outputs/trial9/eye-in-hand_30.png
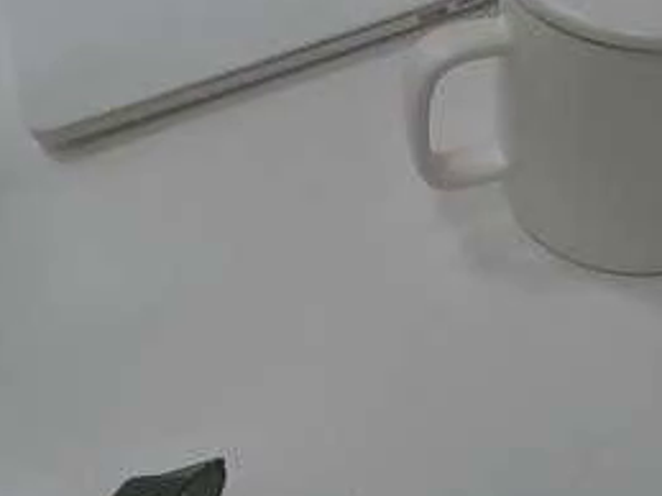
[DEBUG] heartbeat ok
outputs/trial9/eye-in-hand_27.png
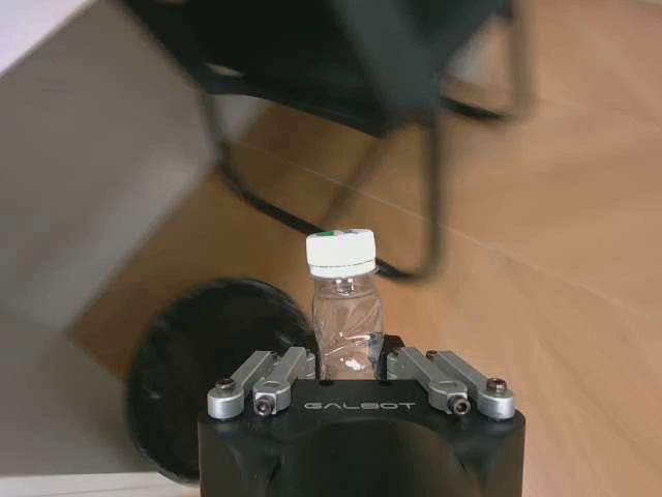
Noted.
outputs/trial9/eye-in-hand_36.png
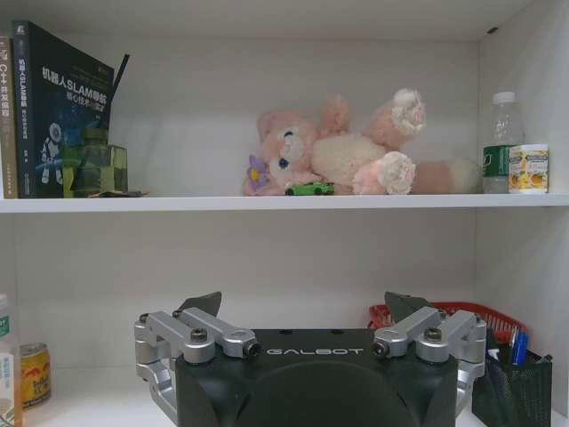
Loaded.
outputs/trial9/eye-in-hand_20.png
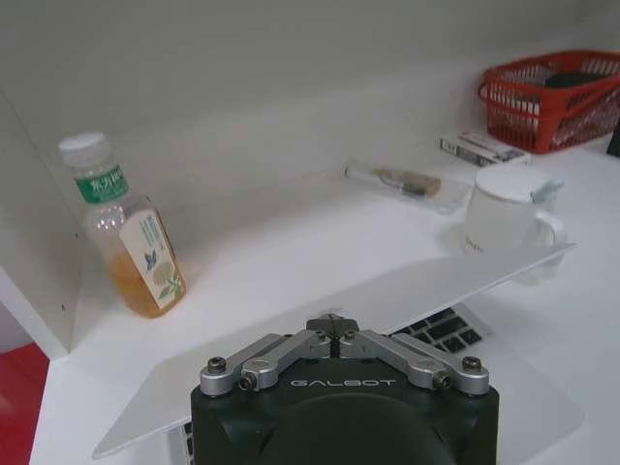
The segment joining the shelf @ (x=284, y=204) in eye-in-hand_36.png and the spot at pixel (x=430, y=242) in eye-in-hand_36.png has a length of 16 in.
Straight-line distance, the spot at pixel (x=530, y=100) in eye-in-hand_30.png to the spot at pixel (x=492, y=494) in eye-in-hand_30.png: 4 in.
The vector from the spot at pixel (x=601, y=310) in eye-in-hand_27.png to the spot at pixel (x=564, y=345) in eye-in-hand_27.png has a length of 3 in.
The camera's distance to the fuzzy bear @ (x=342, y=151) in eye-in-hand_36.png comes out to 24 in.
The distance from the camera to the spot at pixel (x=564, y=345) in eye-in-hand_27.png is 25 in.
